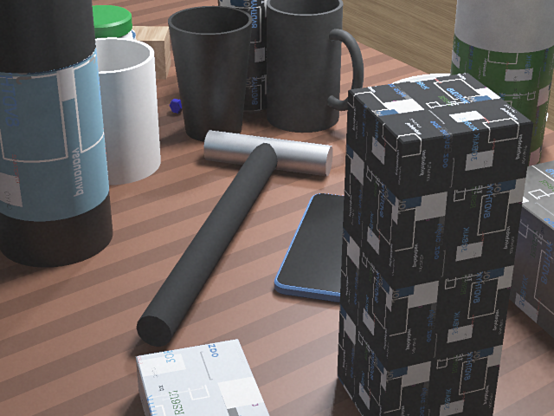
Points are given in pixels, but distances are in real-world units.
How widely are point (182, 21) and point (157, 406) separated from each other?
450 mm

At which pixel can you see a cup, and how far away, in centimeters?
[211, 67], 90.0 centimeters

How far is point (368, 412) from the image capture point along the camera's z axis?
609 mm

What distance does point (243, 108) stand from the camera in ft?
3.132

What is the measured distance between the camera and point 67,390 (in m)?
0.642

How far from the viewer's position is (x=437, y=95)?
1.796ft

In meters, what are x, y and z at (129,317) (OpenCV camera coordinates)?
(-0.102, 0.076, 0.709)

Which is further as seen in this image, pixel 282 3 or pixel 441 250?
pixel 282 3

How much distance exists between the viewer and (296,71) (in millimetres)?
933

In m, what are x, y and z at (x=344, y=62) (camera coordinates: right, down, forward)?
(0.074, -0.158, 1.114)

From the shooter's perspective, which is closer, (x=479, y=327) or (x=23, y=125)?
(x=479, y=327)

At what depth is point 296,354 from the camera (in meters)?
0.674

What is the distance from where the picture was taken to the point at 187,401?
0.590 m

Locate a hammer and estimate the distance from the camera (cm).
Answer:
(225, 220), 77.6 cm

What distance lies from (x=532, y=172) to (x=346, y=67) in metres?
0.409

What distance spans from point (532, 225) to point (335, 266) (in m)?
0.147

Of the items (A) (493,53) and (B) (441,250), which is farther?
(A) (493,53)

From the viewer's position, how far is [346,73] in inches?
42.87

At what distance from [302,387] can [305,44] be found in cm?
37.8
